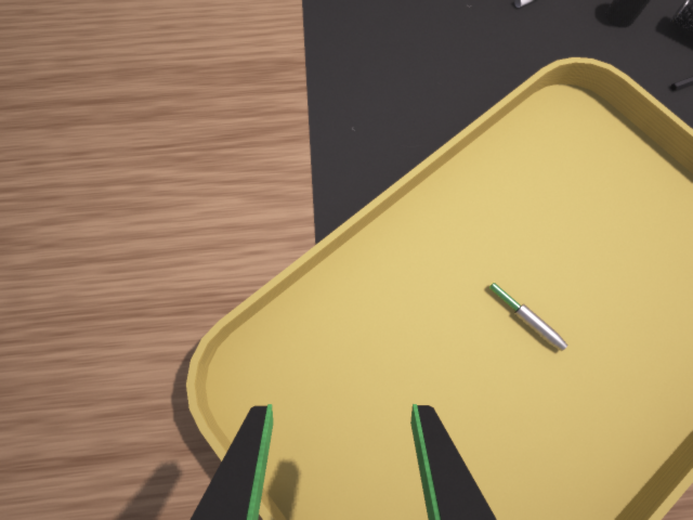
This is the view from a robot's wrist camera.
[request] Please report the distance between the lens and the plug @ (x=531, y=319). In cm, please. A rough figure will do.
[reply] 23 centimetres
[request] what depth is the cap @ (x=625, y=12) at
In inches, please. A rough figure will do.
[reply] 11 inches
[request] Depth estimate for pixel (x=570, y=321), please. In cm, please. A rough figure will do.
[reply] 24 centimetres
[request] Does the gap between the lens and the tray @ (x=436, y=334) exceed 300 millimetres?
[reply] no
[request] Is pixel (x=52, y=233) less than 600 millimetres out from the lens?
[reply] yes
